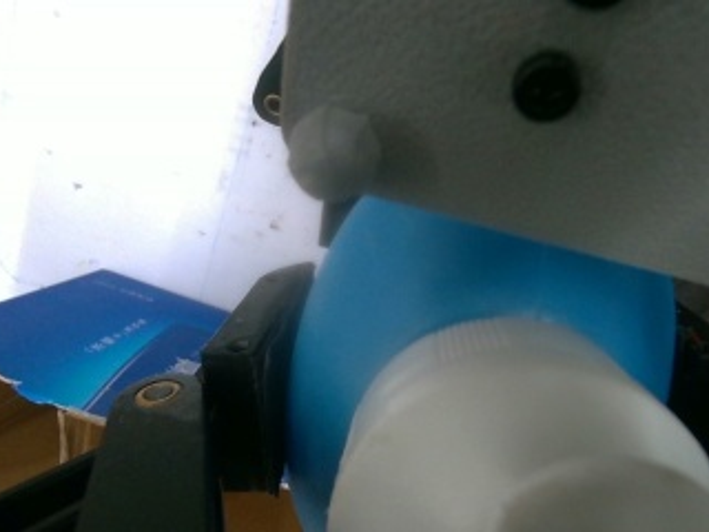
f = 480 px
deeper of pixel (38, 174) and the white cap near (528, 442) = Pixel (38, 174).
